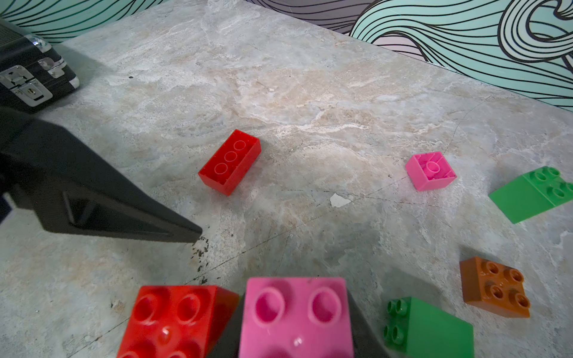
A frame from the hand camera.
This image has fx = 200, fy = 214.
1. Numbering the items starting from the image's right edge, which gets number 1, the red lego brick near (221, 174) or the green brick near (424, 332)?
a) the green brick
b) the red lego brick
a
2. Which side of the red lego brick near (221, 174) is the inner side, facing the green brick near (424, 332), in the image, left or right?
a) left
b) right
b
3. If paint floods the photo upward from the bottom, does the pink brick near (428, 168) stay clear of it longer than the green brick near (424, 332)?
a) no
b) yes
b
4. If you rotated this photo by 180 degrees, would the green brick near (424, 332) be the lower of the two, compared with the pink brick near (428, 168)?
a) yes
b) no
b
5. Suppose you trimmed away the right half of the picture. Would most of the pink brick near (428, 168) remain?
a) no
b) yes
a
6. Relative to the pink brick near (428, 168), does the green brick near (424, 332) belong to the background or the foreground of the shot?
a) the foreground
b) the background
a
